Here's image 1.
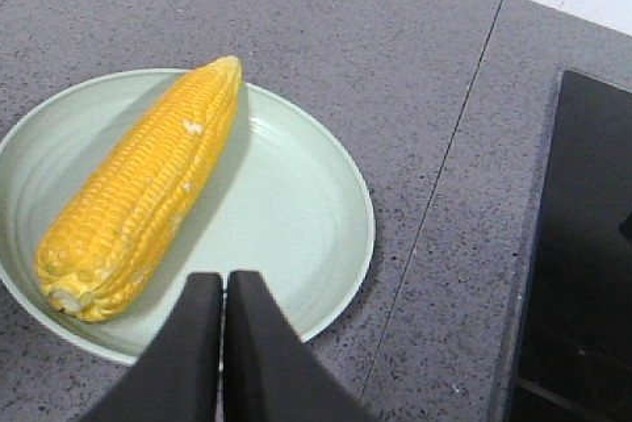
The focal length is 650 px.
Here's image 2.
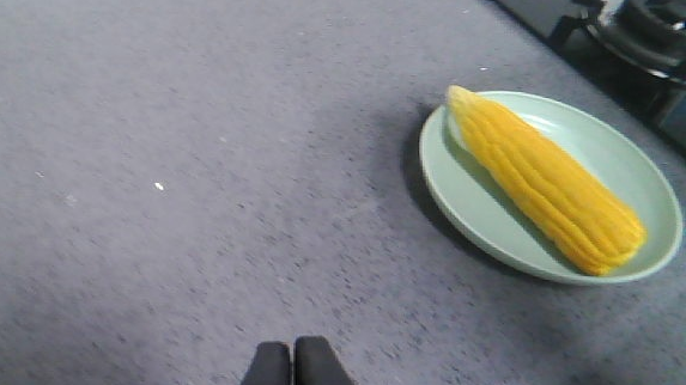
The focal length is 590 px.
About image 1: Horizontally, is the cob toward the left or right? left
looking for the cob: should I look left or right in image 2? right
